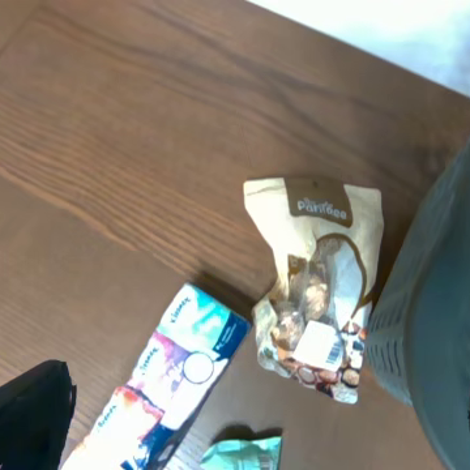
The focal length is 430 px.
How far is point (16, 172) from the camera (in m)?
0.489
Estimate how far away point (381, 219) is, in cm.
46.2
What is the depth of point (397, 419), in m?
0.414
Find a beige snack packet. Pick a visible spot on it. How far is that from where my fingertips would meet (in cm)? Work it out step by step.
Where the fingertips would meet: at (235, 384), depth ≈ 9.5 cm
Beige snack packet: at (316, 216), depth ≈ 42.0 cm
Forward = object depth − fingertip depth = 42.0 − 9.5 = 32.5 cm
Right of the fingertips ≈ 7.7 cm
Down from the fingertips ≈ -5.2 cm
Straight-line distance = √(forward² + right² + down²) = √(32.5² + 7.7² + (-5.2)²) = 33.8 cm
